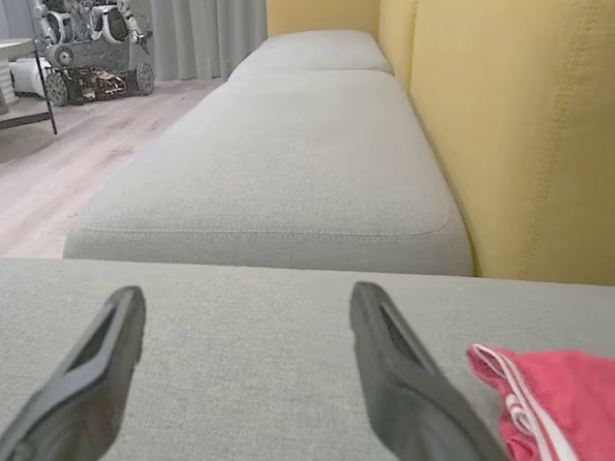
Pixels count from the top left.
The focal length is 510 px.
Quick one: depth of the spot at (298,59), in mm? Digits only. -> 1940
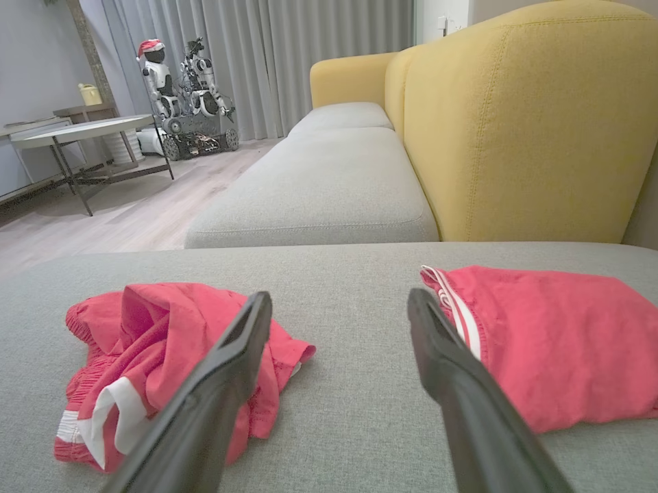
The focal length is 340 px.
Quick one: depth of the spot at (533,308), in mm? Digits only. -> 291
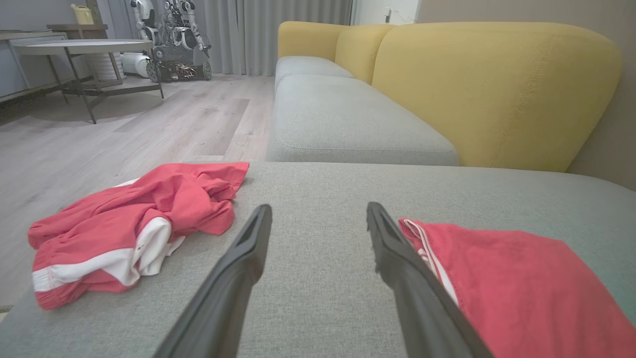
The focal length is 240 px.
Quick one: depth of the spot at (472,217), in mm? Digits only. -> 346
